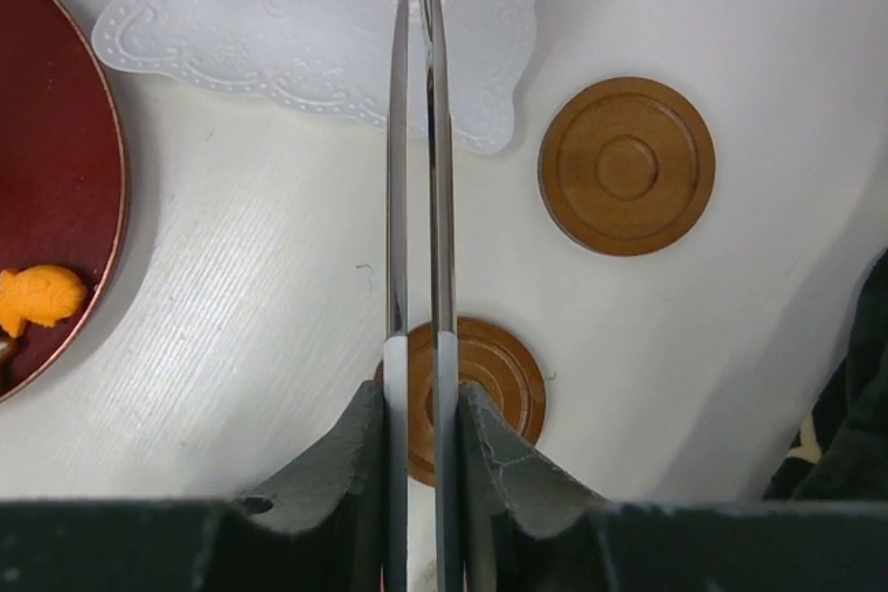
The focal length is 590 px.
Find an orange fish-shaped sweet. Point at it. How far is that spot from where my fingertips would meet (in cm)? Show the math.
Where the fingertips would meet: pixel (424, 392), depth ≈ 15.0 cm
Orange fish-shaped sweet: pixel (40, 296), depth ≈ 34.1 cm
Ahead = object depth - fingertip depth = 34.1 - 15.0 = 19.1 cm
Right of the fingertips ≈ -22.5 cm
Down from the fingertips ≈ -3.4 cm
Total distance = sqrt(ahead^2 + right^2 + down^2) = sqrt(19.1^2 + (-22.5)^2 + (-3.4)^2) = 29.7 cm
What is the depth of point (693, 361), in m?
0.383
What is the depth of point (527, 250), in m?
0.373
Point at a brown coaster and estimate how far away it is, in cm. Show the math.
Location: (628, 153)
Edge pixels: (627, 78), (627, 254)
Apparent size = 254 - 78 = 176 px
True size ≈ 10.7 cm
Depth = focal length * true size / apparent size = 590 * 10.7 / 176 = 35.9 cm
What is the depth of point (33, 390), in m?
0.364
